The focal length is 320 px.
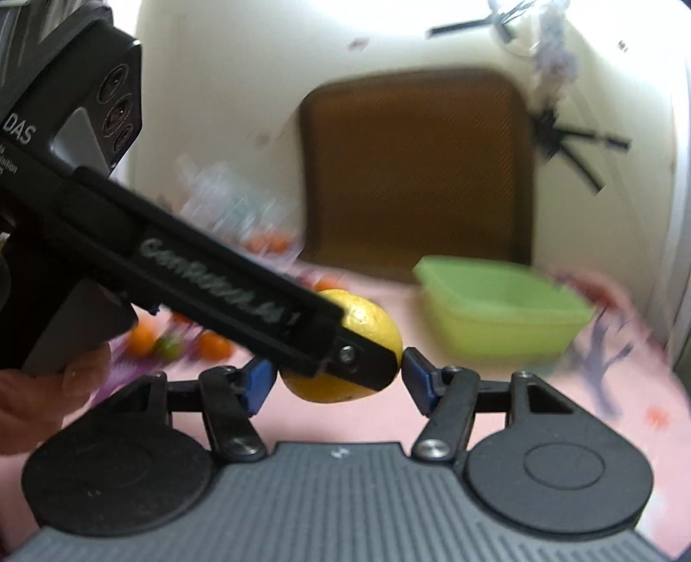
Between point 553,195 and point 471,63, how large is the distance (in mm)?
233

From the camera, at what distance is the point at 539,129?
364 mm

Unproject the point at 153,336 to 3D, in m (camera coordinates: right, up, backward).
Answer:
(-0.162, -0.051, -0.246)

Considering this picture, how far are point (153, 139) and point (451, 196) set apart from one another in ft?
2.537

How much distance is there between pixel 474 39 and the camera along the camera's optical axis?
14.26 inches

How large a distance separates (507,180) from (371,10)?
36.9cm

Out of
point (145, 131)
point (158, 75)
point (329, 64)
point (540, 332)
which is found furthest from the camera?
point (145, 131)

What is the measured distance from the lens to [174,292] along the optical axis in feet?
0.202

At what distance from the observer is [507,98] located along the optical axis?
0.362m

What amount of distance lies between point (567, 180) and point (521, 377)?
1.453 ft

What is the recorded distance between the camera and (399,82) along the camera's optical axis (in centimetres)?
42.5

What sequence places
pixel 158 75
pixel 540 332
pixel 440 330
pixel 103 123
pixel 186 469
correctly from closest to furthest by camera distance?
pixel 186 469 < pixel 103 123 < pixel 540 332 < pixel 440 330 < pixel 158 75

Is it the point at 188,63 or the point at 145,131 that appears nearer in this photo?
the point at 188,63

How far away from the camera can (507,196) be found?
1.340 feet

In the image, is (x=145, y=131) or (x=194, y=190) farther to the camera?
(x=145, y=131)

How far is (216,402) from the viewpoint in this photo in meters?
0.073

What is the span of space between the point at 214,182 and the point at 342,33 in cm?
38.2

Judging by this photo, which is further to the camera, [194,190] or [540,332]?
[194,190]

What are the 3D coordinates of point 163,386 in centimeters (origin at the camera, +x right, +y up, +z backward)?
(-4.9, -3.0, -7.6)

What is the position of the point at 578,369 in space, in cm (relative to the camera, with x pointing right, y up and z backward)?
(23.5, -8.9, -24.4)

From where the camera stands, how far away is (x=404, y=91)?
16.74 inches

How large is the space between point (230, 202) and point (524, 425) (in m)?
0.600

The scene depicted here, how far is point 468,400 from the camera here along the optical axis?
0.249 ft
